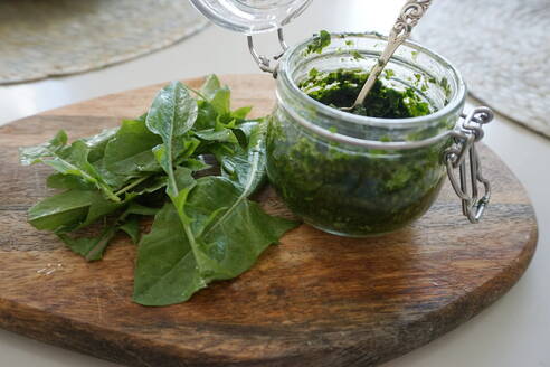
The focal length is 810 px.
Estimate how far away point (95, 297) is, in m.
0.396
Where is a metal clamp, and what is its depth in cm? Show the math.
Pixel: (475, 169)
Edges: (470, 112), (470, 220)
Size in the image = 220 - 112 = 108 px
True size ≈ 5.5 cm
Distance from the camera = focal length · true size / size in the image = 810 · 5.5 / 108 = 41.2 cm
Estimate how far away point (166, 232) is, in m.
0.406
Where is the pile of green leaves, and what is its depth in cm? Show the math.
Pixel: (166, 191)
Edges: (29, 209), (293, 223)
Size in the image = √((293 - 29)² + (223 - 209)²) = 264 px
True size ≈ 13.9 cm
Distance from the camera = focal length · true size / size in the image = 810 · 13.9 / 264 = 42.6 cm
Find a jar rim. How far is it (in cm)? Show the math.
Pixel: (375, 120)
Edges: (278, 73), (464, 100)
Size in the image = √((464 - 278)² + (100 - 73)²) = 188 px
True size ≈ 9.2 cm
Distance from the camera = focal length · true size / size in the image = 810 · 9.2 / 188 = 39.6 cm
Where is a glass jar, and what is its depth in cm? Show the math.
Pixel: (357, 146)
Edges: (294, 213), (439, 56)
Size in the image = √((439 - 294)² + (213 - 56)²) = 214 px
True size ≈ 10.5 cm
Distance from the camera = focal length · true size / size in the image = 810 · 10.5 / 214 = 39.7 cm
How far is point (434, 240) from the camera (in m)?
0.441
